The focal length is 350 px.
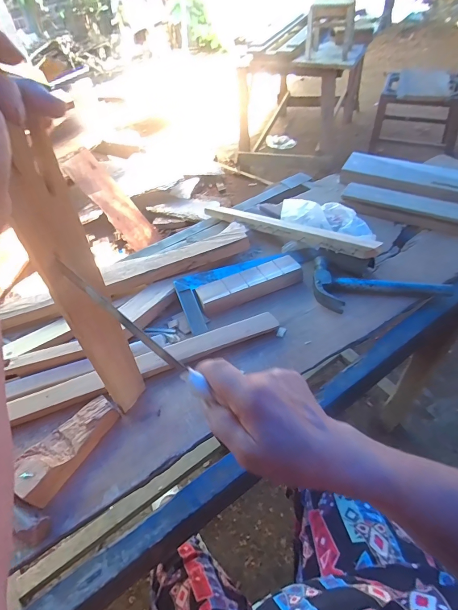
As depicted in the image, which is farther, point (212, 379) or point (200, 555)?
point (200, 555)

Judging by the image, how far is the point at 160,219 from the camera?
1986mm

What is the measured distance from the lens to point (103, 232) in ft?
6.087

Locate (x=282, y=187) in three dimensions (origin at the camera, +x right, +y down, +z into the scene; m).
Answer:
(0.147, -0.326, 0.970)

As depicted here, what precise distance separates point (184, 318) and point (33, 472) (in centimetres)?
30.8

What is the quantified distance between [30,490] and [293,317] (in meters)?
0.455

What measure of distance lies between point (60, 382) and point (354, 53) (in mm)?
2283

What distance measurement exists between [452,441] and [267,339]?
952mm

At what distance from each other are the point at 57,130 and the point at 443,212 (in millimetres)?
1873

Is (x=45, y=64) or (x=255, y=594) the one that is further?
(x=45, y=64)

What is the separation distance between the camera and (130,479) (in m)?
0.447

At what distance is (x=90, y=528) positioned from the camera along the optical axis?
880 mm

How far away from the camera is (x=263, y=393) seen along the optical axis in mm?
235

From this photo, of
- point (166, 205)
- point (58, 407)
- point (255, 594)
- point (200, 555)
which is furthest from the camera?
point (166, 205)

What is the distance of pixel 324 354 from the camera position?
0.575 meters

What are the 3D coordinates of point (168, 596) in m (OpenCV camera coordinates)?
(-0.090, 0.439, 0.529)

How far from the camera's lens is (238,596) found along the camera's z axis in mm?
530

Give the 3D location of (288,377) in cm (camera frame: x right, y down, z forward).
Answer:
(4.5, 5.5, 26.7)

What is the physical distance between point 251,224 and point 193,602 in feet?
2.163

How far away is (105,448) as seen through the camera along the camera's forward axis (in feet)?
1.572

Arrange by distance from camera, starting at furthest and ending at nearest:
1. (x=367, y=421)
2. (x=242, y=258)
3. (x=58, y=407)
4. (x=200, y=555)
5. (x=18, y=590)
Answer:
(x=367, y=421), (x=18, y=590), (x=242, y=258), (x=200, y=555), (x=58, y=407)

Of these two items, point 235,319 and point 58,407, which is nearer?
point 58,407

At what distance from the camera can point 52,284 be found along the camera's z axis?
0.943 ft
